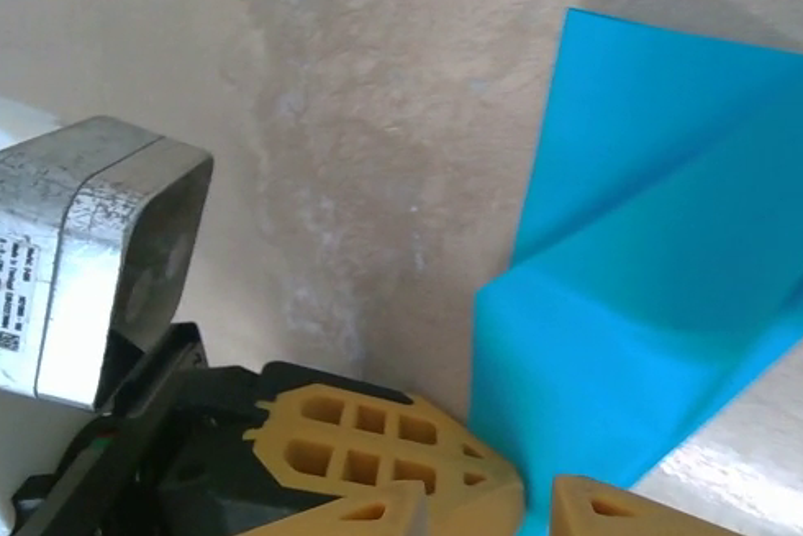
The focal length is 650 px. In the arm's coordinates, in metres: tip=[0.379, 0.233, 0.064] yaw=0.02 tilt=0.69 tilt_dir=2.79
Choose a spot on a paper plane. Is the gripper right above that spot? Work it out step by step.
Paper plane: at (703, 261)
Going straight down, the gripper lands at: (635, 398)
Gap right in the image ≈ 0.013 m
Gap up in the image ≈ 0.031 m
Image right, in the arm's axes = (cos(yaw), sin(yaw)) = (cos(0.02), sin(0.02)) = (1.000, 0.020)
Image up, in the arm's axes = (-sin(yaw), cos(yaw)) = (-0.020, 1.000)
Move = gap right × image right + gap up × image up = 0.013 × (1.000, 0.020) + 0.031 × (-0.020, 1.000) = (0.012, 0.031) m
Target = tip + move = (0.379, 0.233) + (0.012, 0.031) = (0.391, 0.264) m
Length of the move = √(0.012² + 0.031²) = 0.033 m
Lined up (within 0.02 m)? 0.033 ≥ 0.02, so no
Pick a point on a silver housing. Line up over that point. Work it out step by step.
Silver housing: at (81, 253)
Going straight down, the gripper lands at: (635, 398)
Gap right in the image ≈ -0.062 m
Gap up in the image ≈ 0.034 m
Image right, in the arm's axes = (cos(yaw), sin(yaw)) = (cos(0.02), sin(0.02)) = (1.000, 0.020)
Image up, in the arm's axes = (-sin(yaw), cos(yaw)) = (-0.020, 1.000)
Move = gap right × image right + gap up × image up = -0.062 × (1.000, 0.020) + 0.034 × (-0.020, 1.000) = (-0.063, 0.033) m
Target = tip + move = (0.379, 0.233) + (-0.063, 0.033) = (0.316, 0.266) m
Length of the move = √((-0.063)² + 0.033²) = 0.071 m
Lined up before the move (within 0.02 m)? 0.071 ≥ 0.02, so no
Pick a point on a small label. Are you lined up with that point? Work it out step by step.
Small label: at (15, 294)
Going straight down, the gripper lands at: (635, 398)
Gap right in the image ≈ -0.072 m
Gap up in the image ≈ 0.027 m
Image right, in the arm's axes = (cos(yaw), sin(yaw)) = (cos(0.02), sin(0.02)) = (1.000, 0.020)
Image up, in the arm's axes = (-sin(yaw), cos(yaw)) = (-0.020, 1.000)
Move = gap right × image right + gap up × image up = -0.072 × (1.000, 0.020) + 0.027 × (-0.020, 1.000) = (-0.073, 0.026) m
Target = tip + move = (0.379, 0.233) + (-0.073, 0.026) = (0.306, 0.259) m
Length of the move = √((-0.073)² + 0.026²) = 0.077 m
Lined up (within 0.02 m)? 0.077 ≥ 0.02, so no
